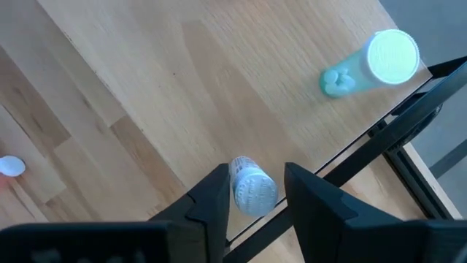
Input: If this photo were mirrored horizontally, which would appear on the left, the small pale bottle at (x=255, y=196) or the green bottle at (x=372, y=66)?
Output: the green bottle
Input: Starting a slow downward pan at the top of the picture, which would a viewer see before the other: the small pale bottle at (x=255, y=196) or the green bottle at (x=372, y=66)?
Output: the green bottle
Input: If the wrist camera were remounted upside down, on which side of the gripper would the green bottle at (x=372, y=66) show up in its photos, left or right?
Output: left
